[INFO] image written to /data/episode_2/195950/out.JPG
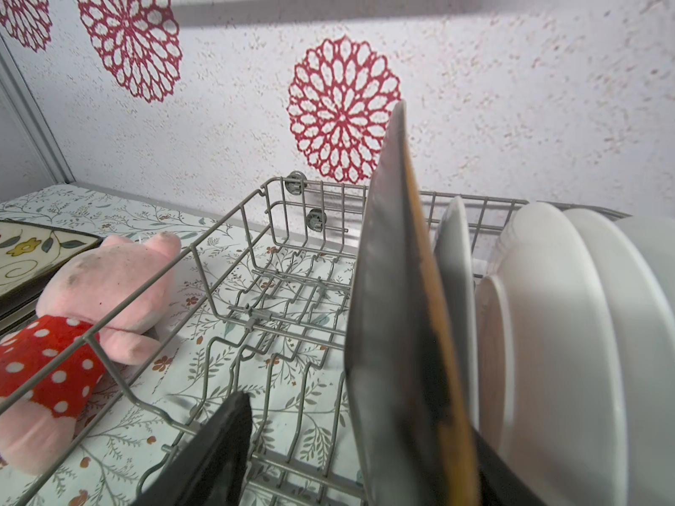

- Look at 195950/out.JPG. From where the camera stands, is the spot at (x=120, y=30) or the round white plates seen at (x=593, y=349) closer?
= round white plates seen at (x=593, y=349)
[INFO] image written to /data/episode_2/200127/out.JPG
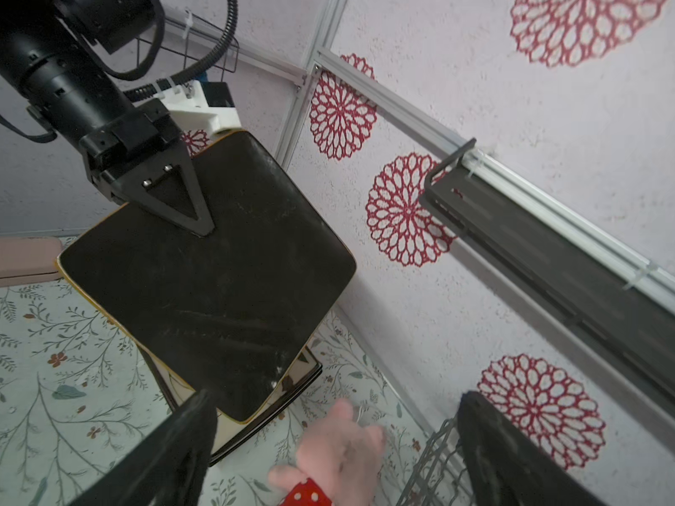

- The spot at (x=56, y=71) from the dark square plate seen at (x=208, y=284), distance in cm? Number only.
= 18.2
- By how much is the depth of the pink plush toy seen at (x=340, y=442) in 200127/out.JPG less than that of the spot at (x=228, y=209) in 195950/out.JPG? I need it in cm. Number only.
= 17.9
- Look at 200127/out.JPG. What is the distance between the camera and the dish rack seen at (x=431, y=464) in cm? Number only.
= 49.9
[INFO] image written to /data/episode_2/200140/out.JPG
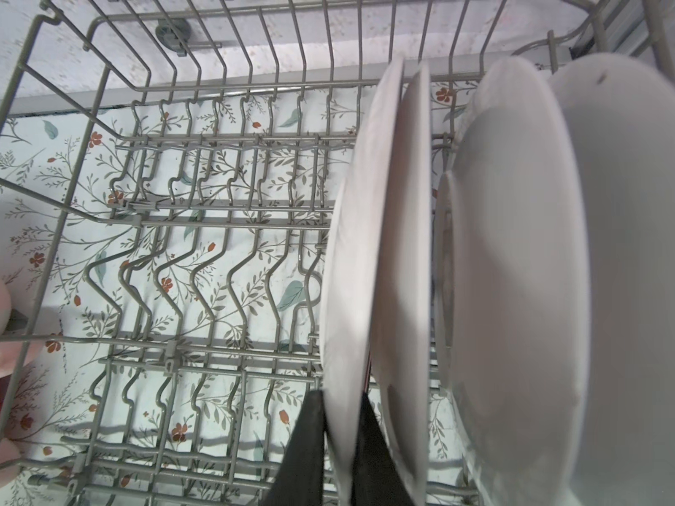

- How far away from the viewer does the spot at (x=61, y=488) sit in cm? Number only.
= 22.7
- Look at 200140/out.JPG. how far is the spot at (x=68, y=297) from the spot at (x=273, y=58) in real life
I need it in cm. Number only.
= 29.1
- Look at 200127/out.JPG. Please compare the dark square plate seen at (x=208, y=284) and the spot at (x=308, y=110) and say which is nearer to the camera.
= dark square plate seen at (x=208, y=284)
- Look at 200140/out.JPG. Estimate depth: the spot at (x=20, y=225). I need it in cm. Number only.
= 28.7
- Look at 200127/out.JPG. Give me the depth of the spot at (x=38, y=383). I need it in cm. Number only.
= 35.2
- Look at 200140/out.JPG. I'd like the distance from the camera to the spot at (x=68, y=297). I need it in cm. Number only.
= 26.4
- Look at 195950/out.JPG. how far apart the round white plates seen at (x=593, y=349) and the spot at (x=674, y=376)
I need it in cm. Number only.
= 1.8
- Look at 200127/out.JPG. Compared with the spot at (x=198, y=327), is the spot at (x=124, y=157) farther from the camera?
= No.
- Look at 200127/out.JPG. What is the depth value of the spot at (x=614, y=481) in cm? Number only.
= 40.7
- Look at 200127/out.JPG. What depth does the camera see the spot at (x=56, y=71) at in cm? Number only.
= 20.1
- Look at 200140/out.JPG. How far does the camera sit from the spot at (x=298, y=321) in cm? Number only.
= 23.6
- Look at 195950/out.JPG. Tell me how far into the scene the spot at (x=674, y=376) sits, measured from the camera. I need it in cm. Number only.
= 8.2
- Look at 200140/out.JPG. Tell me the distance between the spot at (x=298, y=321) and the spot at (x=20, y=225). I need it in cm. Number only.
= 30.4
